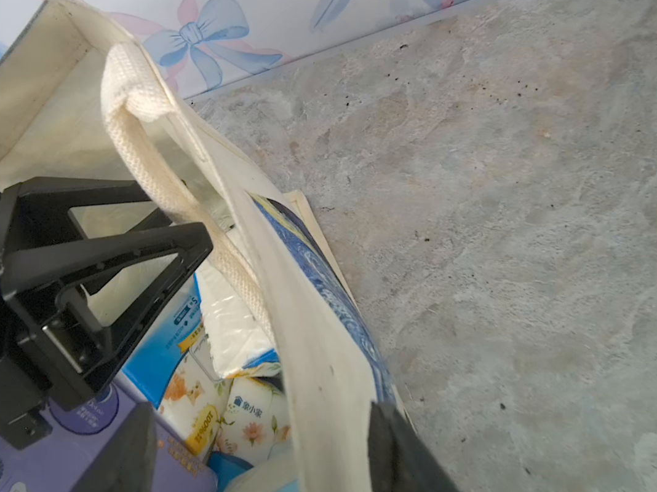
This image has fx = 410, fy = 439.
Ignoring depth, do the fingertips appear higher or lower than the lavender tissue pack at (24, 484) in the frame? Higher.
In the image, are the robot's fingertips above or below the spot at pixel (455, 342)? Below.
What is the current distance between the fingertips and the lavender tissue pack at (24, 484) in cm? Roughly 19.9 centimetres.
